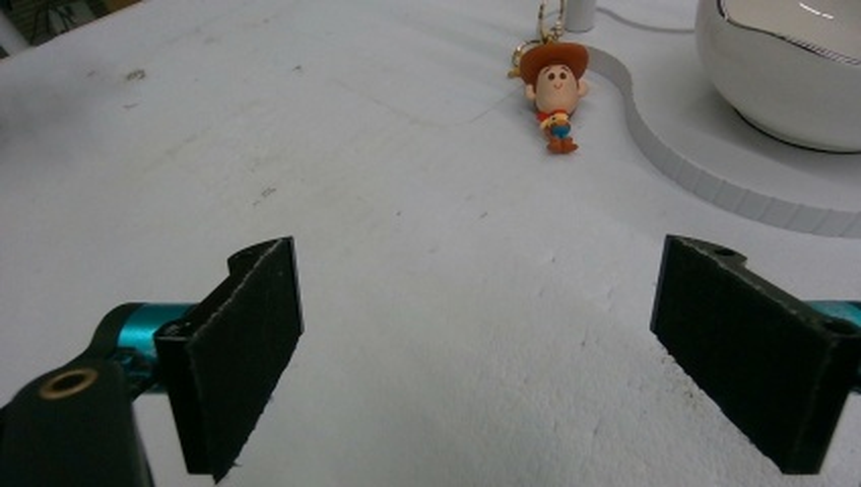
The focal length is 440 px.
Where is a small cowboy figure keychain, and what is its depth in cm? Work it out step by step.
Position in the image: (551, 65)
Edge pixels: (524, 93), (587, 61)
Size in the image = sqrt((587 - 524)^2 + (93 - 61)^2) = 71 px
Physical size: about 4.2 cm
Distance from the camera = focal length * physical size / size in the image = 440 * 4.2 / 71 = 26.0 cm
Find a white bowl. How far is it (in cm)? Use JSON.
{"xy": [778, 45], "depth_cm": 16.9}
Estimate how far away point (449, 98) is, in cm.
29.2
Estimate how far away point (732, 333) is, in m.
0.08
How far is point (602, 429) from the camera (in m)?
0.15
